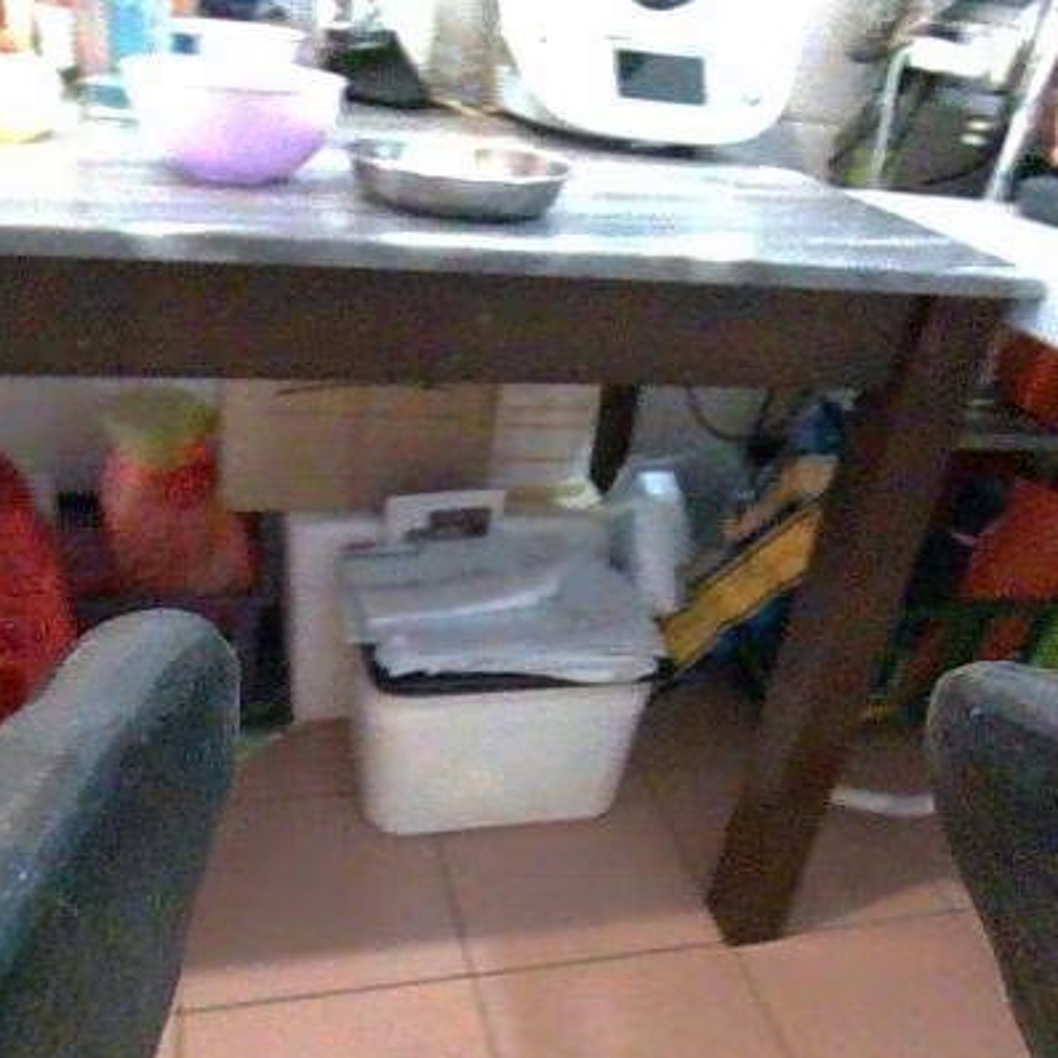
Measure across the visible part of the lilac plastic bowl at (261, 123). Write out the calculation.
True span ≈ 12.4 cm
Endpoints: (138, 113), (332, 130)
Apparent span = √((332 − 138)² + (130 − 113)²) = 195 px
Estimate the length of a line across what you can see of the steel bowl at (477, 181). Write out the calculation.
True span ≈ 12.9 cm
Endpoints: (356, 174), (561, 187)
Apparent span = √((561 − 356)² + (187 − 174)²) = 205 px
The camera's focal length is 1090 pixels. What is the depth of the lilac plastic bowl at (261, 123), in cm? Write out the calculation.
Distance = focal length × true span ÷ apparent span = 1090 × 12.4 ÷ 195 = 69.3 cm
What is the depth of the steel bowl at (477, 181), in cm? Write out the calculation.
Distance = focal length × true span ÷ apparent span = 1090 × 12.9 ÷ 205 = 68.6 cm
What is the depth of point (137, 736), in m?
0.076
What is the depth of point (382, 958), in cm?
108.3
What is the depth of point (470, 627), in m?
1.138
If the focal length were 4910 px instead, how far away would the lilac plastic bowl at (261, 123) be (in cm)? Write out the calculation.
Distance = focal length × true span ÷ apparent span = 4910 × 12.4 ÷ 195 = 312.2 cm
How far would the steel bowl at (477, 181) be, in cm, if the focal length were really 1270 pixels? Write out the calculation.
Distance = focal length × true span ÷ apparent span = 1270 × 12.9 ÷ 205 = 79.9 cm
